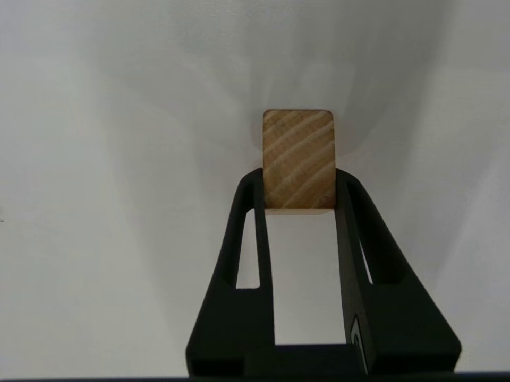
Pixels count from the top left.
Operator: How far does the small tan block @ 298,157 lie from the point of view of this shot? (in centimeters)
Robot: Its depth is about 11.5 cm.
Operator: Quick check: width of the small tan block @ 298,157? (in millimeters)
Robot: It measures about 24 mm.
